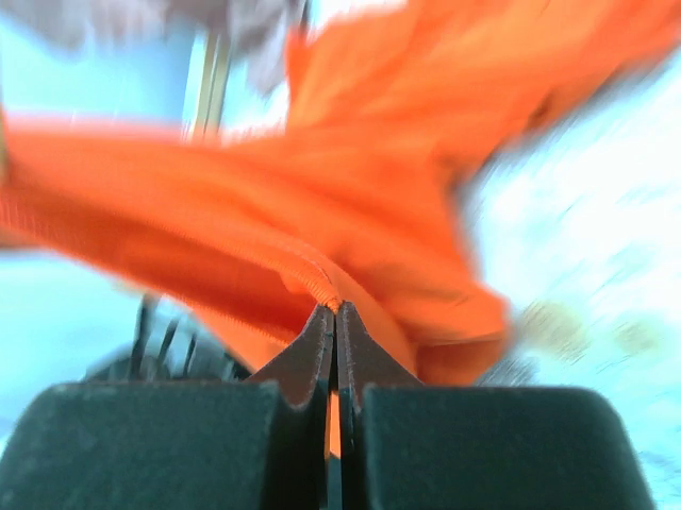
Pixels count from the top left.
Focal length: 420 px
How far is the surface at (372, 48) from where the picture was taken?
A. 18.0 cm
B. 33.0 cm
B.

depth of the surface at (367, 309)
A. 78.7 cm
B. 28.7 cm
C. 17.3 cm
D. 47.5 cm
C.

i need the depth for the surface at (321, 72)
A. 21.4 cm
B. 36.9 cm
B.

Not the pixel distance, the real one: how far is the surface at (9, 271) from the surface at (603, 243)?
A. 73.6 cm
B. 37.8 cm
A.

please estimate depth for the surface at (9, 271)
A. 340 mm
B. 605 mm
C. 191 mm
B.

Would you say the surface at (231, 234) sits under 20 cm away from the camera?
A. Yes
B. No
A.

